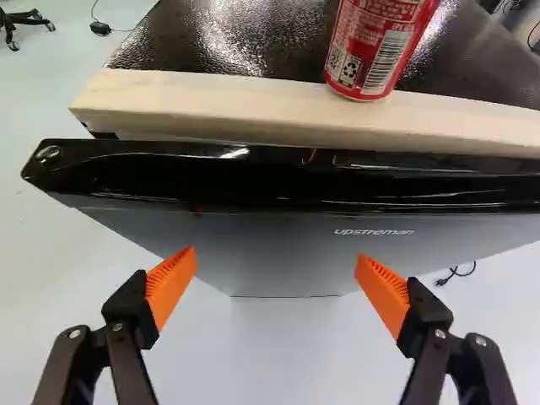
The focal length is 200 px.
Query: How far do you reckon the spot at pixel (410, 321) is from the spot at pixel (307, 19)? In mm, please. Use a full sentence.
Result: A string stretched from the spot at pixel (410, 321) to the spot at pixel (307, 19) would measure 302mm.
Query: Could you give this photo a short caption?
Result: A gripper with orange pads reaches toward a glossy black panel below a red can.
Query: How far does the pale strip at (211, 105) sit from the spot at pixel (432, 94)? In mm, please. Use a full sentence.
Result: The distance of the spot at pixel (432, 94) from the pale strip at (211, 105) is about 184mm.
Query: How far away does the spot at pixel (410, 321) sit from the point where this was shot? In mm, please. Use a full sentence.
Result: The picture puts the spot at pixel (410, 321) at a depth of 112mm.
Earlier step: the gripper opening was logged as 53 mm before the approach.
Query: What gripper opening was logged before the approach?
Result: 53 mm
Query: Quick one: depth of the spot at pixel (56, 58)? In mm, please. Use a full sentence.
Result: The distance between the lens and the spot at pixel (56, 58) is 1484mm.
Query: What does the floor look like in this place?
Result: Smooth and pale, almost white
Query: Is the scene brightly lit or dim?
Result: Brightly lit
